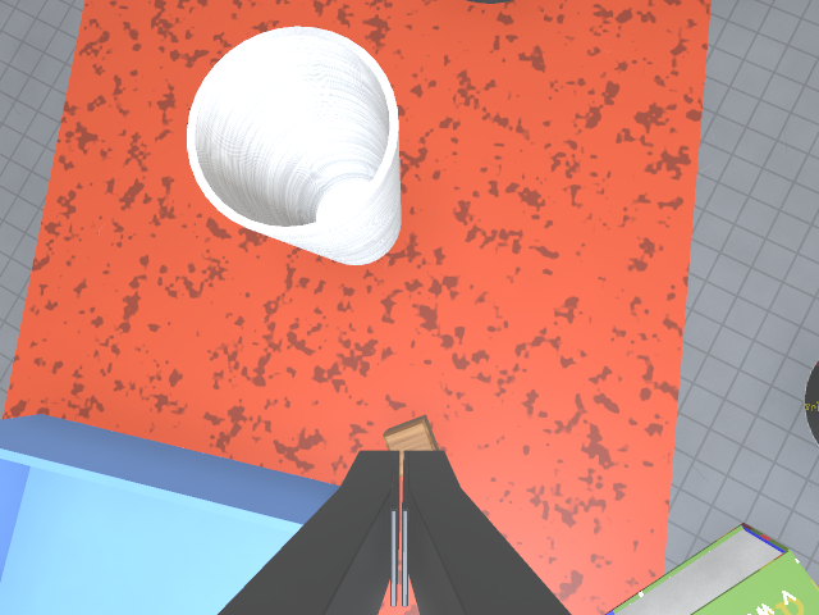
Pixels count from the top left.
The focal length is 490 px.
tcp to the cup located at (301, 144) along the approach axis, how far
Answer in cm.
10.0 cm
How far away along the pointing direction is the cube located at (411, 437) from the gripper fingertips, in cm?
10.6 cm
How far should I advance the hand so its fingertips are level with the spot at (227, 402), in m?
0.140 m
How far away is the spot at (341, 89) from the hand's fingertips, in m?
0.149 m
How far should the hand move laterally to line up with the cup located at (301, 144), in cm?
4.8 cm left
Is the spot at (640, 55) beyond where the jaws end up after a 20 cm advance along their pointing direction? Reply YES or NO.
NO
